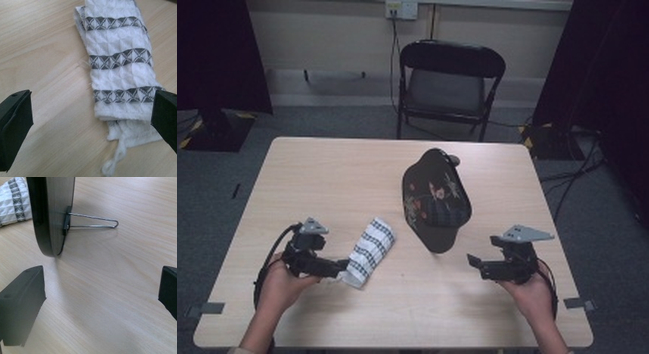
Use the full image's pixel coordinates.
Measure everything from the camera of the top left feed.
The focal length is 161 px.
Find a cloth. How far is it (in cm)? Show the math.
Pixel: (120, 69)
Edges: (93, 89), (155, 78)
Size in pixels = √((155 - 93)² + (89 - 78)²) = 63 px
Physical size ≈ 5.4 cm
Distance = focal length · physical size / size in pixels = 161 · 5.4 / 63 = 13.8 cm
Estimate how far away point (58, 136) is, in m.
0.14
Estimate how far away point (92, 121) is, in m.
0.14
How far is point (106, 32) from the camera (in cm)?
14.2
